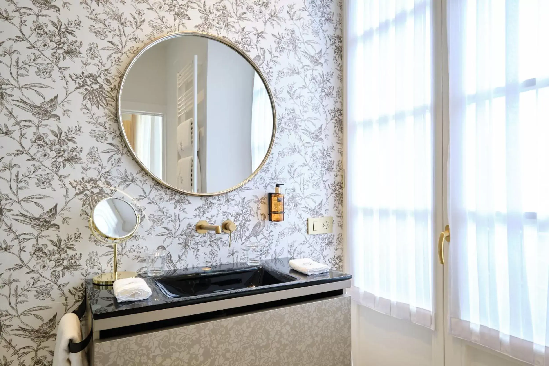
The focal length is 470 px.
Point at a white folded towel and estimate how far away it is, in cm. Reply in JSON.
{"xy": [131, 289], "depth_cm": 164.8}
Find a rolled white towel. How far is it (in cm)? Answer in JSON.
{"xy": [308, 266], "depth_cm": 206.9}
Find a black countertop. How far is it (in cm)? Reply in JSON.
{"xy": [162, 301], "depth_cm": 164.1}
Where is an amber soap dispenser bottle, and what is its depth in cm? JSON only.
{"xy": [276, 204], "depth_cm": 233.8}
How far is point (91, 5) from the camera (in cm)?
196.1
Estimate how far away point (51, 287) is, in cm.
188.1
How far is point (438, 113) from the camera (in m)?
2.077
